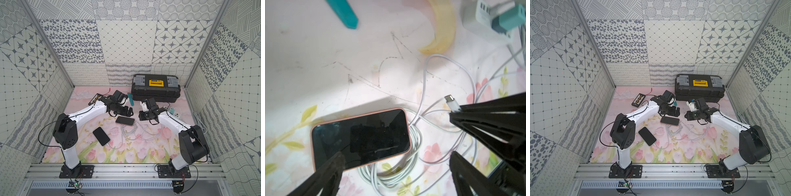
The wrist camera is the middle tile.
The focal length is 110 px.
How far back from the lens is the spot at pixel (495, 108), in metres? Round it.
0.11 m

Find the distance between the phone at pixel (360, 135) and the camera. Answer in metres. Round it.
0.18 m

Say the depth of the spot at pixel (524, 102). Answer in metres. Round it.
0.10 m

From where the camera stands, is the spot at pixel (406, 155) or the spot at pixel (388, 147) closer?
the spot at pixel (388, 147)

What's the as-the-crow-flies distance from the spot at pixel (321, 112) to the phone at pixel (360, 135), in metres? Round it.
0.07 m

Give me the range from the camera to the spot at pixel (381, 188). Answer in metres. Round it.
0.22 m

